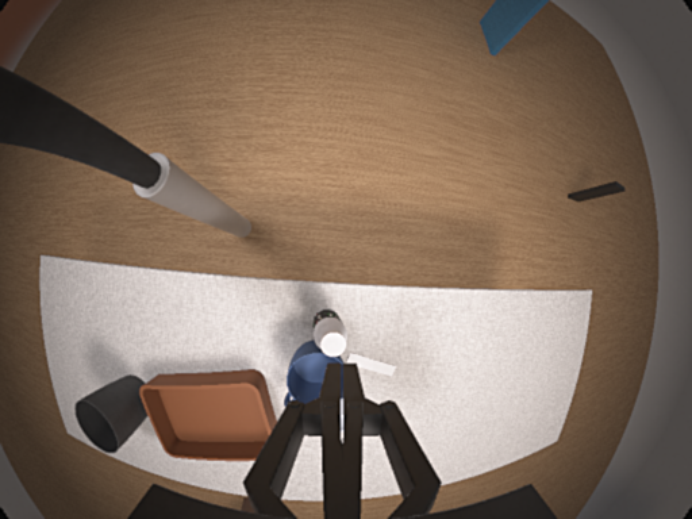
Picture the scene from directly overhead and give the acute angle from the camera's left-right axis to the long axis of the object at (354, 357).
Roughly 22°.

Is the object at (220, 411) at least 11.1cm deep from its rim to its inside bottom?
No.

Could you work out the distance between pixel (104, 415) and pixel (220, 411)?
Roughly 22.3cm.

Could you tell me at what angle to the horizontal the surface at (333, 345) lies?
Roughly 0°.

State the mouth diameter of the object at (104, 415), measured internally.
Roughly 10.3cm.

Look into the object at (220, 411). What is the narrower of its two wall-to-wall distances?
Roughly 15.1cm.

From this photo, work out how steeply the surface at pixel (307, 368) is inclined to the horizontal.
Roughly 0°.

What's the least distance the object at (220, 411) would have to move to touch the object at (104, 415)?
Roughly 1.3cm.

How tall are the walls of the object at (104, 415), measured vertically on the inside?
Roughly 14.5cm.

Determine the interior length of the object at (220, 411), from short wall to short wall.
Roughly 22.7cm.

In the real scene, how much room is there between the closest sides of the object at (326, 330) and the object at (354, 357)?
Roughly 4.8cm.

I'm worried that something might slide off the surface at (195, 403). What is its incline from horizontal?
Roughly 0°.

